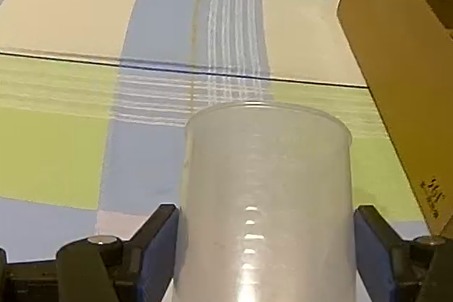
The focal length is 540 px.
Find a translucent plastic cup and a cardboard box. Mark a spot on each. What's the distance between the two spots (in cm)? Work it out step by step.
Translucent plastic cup: at (264, 232), depth: about 13.1 cm
Cardboard box: at (436, 75), depth: about 41.0 cm
Gap across the image: about 13.9 cm
Depth gap = 41.0 - 13.1 = 27.9 cm
Distance = sqrt(gap across the image^2 + depth gap^2) = sqrt(13.9^2 + 27.9^2) = 31.2 cm
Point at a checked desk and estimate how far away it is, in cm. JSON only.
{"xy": [16, 75], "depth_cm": 45.2}
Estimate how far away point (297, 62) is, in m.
0.56
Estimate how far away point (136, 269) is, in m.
0.10
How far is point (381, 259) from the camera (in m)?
0.12
